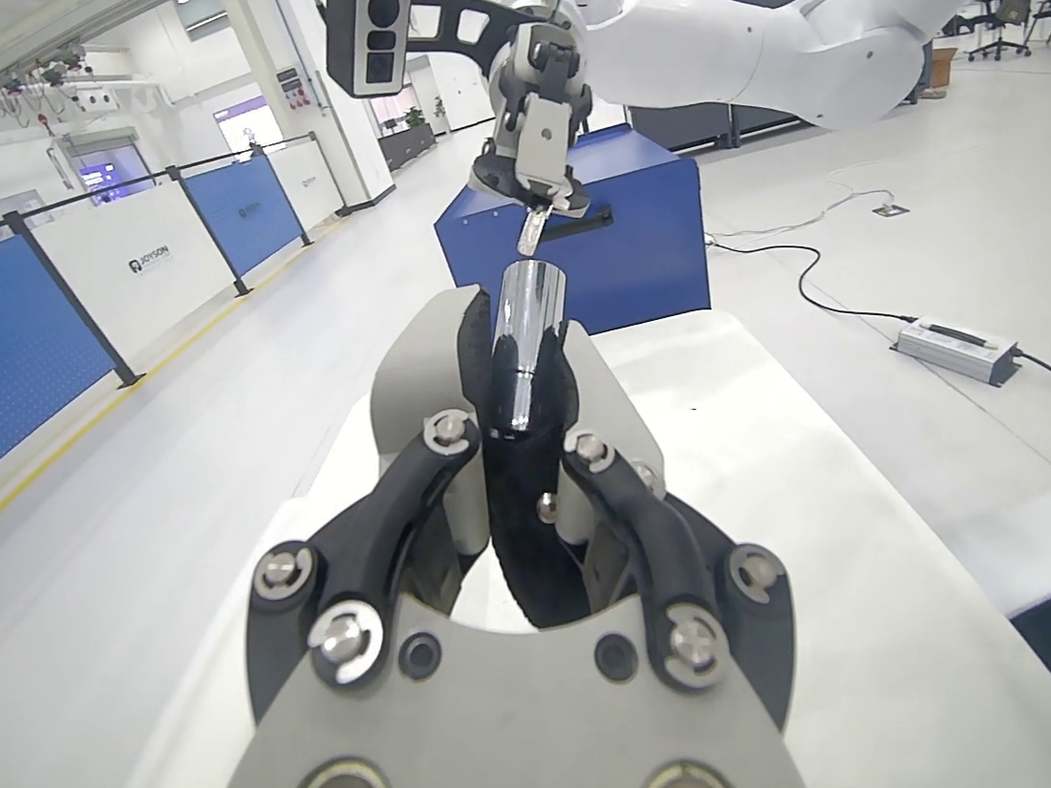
Planning a pinch grasp on the chrome cylinder: how wide is it? Answer: about 1.6 cm
Say the depth of the chrome cylinder. Answer: about 13.0 cm
